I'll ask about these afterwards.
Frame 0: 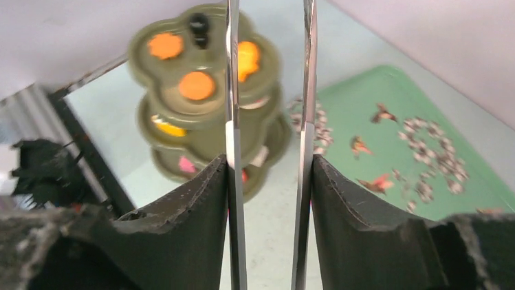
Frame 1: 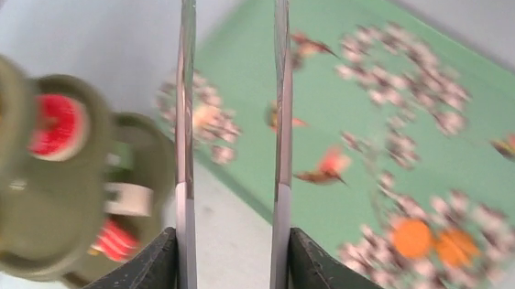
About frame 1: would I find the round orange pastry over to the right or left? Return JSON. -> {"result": "right"}
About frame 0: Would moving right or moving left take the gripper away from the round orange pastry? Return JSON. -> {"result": "right"}
